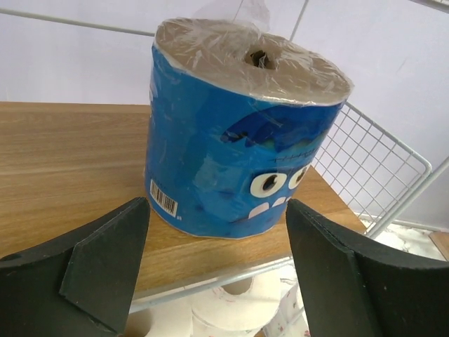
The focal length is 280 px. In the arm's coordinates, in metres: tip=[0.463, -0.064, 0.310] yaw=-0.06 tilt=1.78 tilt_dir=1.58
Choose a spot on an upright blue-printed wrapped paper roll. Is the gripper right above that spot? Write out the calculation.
Upright blue-printed wrapped paper roll: pixel (231, 140)
Where the gripper would land: (214, 206)
Gap right in the picture ≈ -0.003 m
Gap up in the picture ≈ 0.001 m
Picture right, in the arm's axes = (cos(yaw), sin(yaw)) = (cos(-0.06), sin(-0.06)) = (0.998, -0.060)
Picture up, in the arm's axes = (-sin(yaw), cos(yaw)) = (0.060, 0.998)
Move = gap right · picture right + gap up · picture up = -0.003 · (0.998, -0.060) + 0.001 · (0.060, 0.998) = (-0.003, 0.001) m
Goal = tip + move = (0.463, -0.064) + (-0.003, 0.001) = (0.460, -0.063) m
Distance to move = √((-0.003)² + 0.001²) = 0.003 m
Lined up (within 0.02 m)? 0.003 < 0.02, so yes
